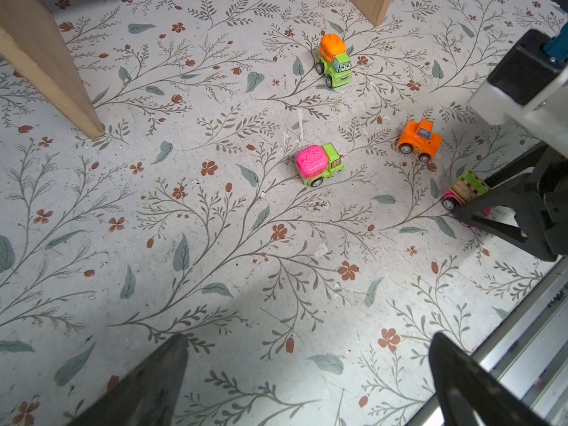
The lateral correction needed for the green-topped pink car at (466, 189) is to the right.
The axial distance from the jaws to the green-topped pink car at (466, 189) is 6.3 in.
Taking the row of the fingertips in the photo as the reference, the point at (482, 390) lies below it.
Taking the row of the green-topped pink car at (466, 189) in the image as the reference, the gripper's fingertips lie below it.
